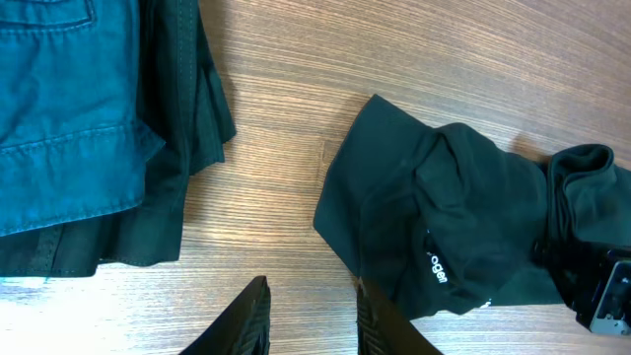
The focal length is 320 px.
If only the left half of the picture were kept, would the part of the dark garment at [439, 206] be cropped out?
yes
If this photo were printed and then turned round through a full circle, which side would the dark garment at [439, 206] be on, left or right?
right
